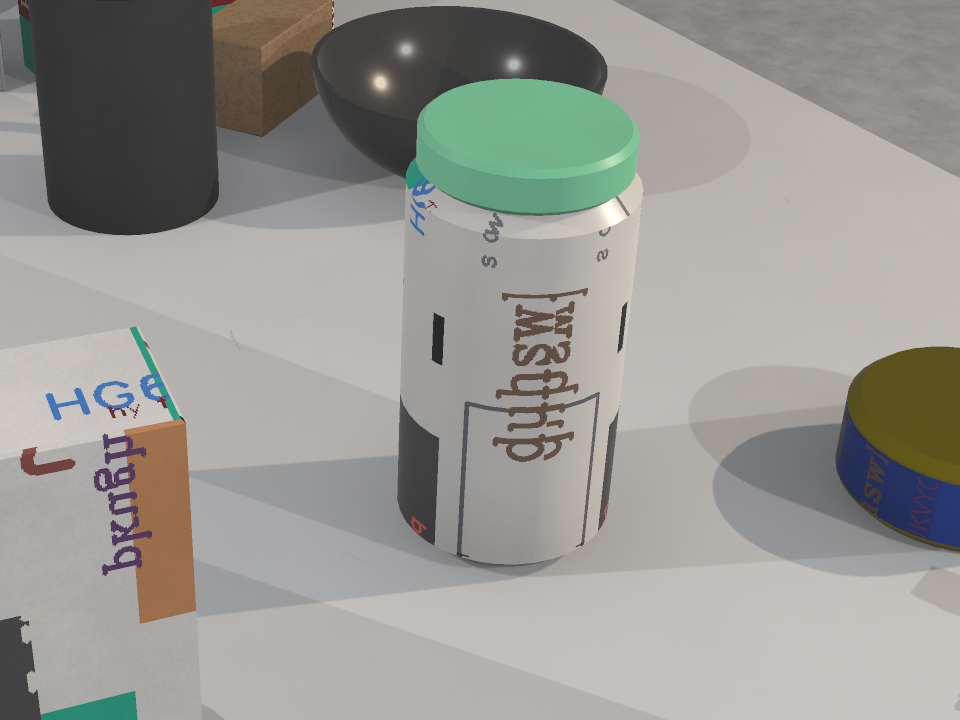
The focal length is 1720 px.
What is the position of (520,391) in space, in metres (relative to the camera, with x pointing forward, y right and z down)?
(0.526, 0.012, 0.010)

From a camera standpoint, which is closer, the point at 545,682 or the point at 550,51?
the point at 545,682

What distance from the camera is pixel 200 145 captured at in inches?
29.34

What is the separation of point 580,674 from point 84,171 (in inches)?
13.17

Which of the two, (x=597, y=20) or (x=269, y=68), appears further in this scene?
(x=597, y=20)

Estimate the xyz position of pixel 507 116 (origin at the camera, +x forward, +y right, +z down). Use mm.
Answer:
(519, 8, -73)

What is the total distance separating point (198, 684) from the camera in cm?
38.4

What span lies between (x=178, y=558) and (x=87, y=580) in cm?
1.9

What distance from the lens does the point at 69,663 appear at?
36.6 cm

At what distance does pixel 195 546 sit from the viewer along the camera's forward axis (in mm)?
573

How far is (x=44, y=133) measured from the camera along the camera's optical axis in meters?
0.740

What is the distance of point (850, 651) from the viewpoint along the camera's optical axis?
54.5 cm

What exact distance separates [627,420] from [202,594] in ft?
0.591

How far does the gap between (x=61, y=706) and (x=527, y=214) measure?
0.659ft

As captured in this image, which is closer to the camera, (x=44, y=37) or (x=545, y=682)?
(x=545, y=682)

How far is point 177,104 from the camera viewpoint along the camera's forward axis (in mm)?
724

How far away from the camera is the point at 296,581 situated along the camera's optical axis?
0.560 meters
